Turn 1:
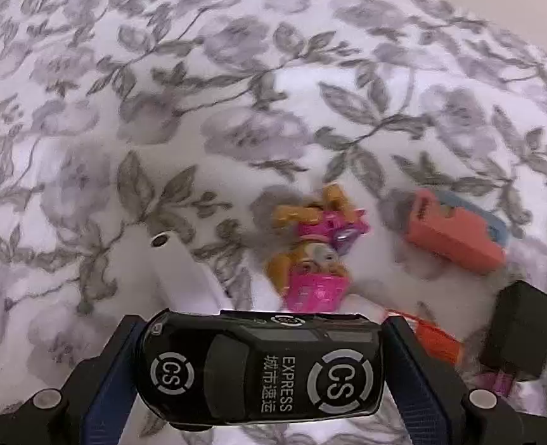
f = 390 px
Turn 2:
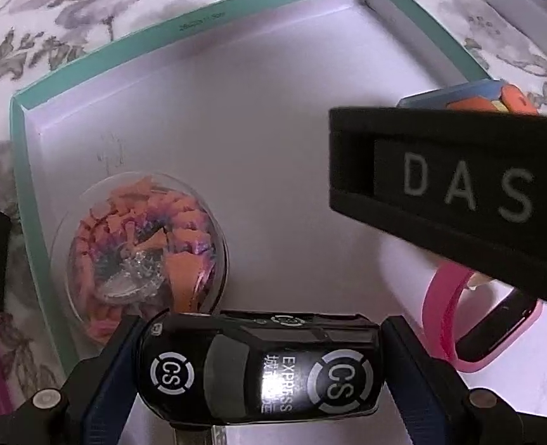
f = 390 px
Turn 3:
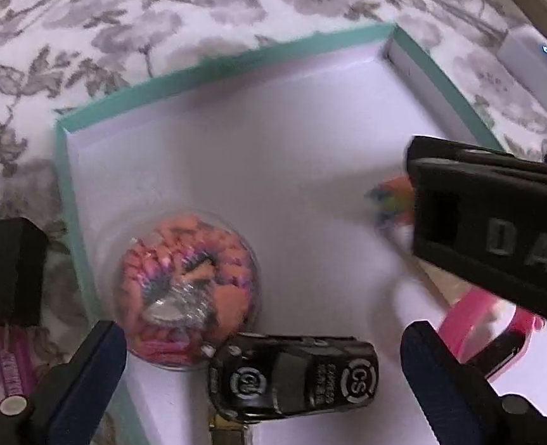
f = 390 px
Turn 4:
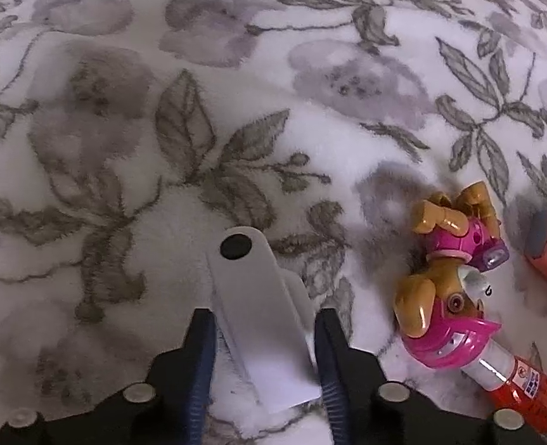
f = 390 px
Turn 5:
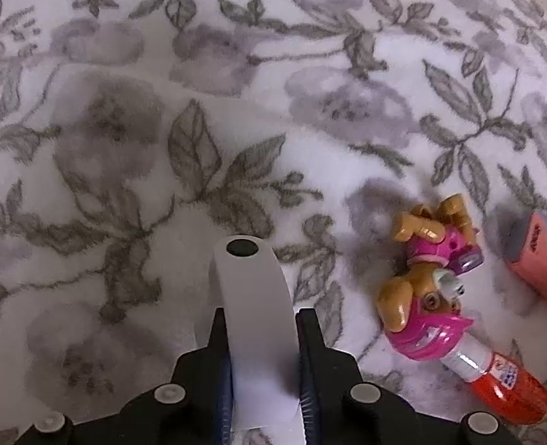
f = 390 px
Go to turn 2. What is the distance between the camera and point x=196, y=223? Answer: 13.9 centimetres
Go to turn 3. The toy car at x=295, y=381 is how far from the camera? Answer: 12.9 centimetres
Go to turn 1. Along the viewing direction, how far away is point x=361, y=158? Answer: 26.9 centimetres
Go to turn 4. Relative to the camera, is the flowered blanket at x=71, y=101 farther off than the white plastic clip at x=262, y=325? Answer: yes
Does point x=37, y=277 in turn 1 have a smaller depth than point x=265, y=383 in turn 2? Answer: no
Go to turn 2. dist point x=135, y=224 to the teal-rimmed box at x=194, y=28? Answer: 12.1 centimetres
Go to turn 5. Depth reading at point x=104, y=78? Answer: 19.0 centimetres
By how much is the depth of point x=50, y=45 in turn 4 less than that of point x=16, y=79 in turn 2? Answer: 5.0 centimetres
